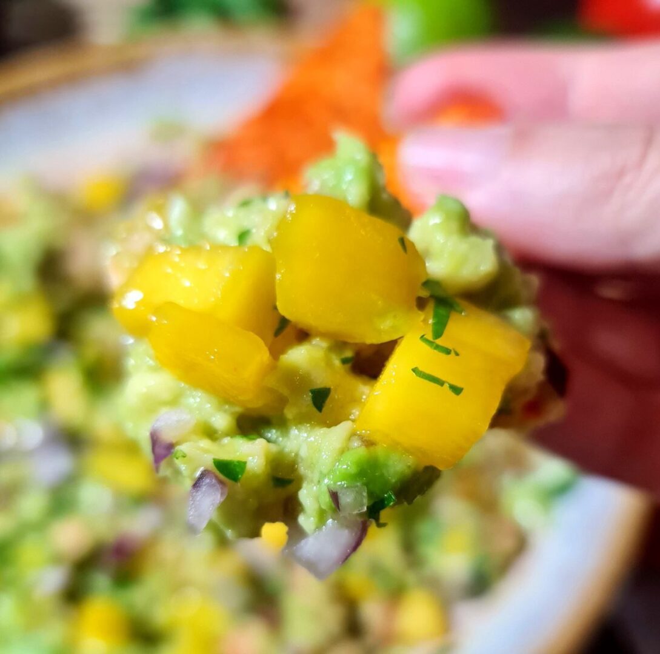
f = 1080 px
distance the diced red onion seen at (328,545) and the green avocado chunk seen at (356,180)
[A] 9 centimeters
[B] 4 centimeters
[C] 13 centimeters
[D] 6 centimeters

[B]

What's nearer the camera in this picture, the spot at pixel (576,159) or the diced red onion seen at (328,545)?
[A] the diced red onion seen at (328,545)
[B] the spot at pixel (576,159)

[A]

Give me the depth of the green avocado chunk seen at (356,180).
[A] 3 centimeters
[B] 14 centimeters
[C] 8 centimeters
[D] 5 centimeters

[B]

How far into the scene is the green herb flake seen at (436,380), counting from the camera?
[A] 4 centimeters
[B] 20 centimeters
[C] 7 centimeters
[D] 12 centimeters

[D]

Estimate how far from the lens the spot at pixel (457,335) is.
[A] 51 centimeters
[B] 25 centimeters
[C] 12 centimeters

[C]

